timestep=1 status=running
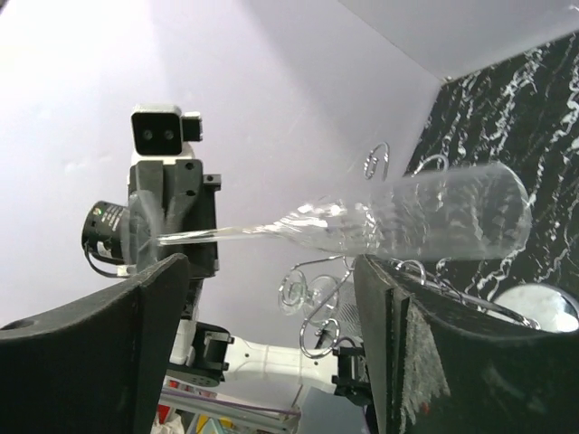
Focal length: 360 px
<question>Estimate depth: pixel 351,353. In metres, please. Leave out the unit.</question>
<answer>0.613</answer>
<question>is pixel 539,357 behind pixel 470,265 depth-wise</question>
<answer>No</answer>
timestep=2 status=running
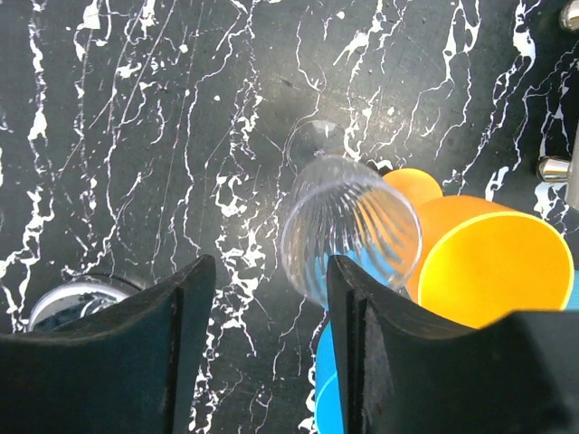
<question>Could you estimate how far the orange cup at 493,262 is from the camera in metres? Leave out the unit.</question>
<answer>0.221</answer>
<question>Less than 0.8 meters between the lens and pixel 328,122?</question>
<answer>Yes</answer>
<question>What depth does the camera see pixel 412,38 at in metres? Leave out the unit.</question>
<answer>0.298</answer>
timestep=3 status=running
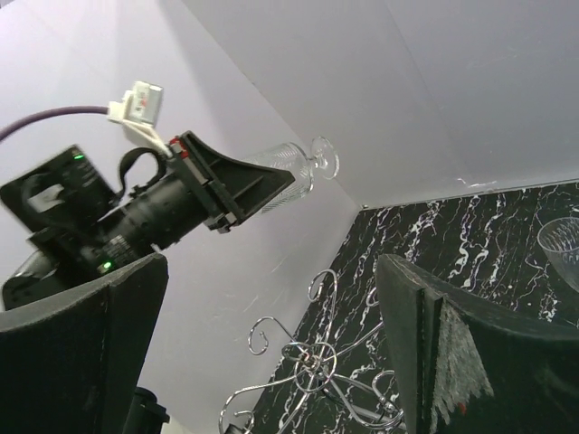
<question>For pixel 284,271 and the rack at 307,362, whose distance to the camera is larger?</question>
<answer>pixel 284,271</answer>
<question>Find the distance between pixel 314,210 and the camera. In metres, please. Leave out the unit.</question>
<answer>1.078</answer>
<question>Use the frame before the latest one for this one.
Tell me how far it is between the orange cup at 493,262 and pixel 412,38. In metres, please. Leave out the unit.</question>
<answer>0.197</answer>
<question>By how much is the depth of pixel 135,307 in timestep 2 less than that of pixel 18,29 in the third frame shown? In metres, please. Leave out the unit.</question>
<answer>0.587</answer>
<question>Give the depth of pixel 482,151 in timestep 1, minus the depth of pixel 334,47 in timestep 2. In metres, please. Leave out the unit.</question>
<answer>0.440</answer>
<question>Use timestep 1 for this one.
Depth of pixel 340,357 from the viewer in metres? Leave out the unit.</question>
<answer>0.612</answer>
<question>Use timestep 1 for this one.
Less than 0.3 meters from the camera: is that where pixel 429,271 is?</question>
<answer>No</answer>
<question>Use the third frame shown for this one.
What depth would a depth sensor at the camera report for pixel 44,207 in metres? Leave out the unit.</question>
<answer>0.274</answer>
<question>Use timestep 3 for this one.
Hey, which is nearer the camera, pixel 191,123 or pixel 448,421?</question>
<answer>pixel 448,421</answer>
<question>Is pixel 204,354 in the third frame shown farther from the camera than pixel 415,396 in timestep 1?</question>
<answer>Yes</answer>
